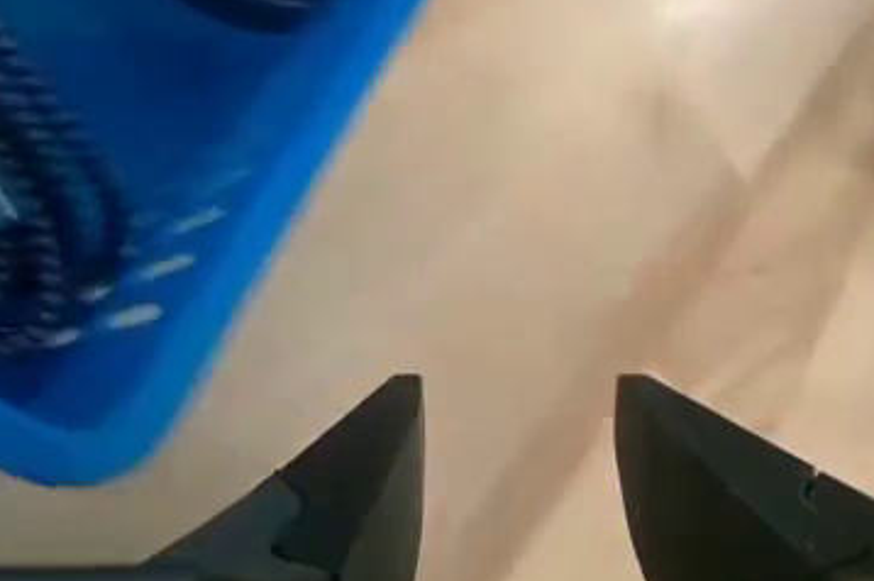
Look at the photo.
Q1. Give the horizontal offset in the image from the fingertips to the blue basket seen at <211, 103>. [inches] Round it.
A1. left 2 inches

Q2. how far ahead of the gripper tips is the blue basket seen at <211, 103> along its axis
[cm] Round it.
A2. 4 centimeters

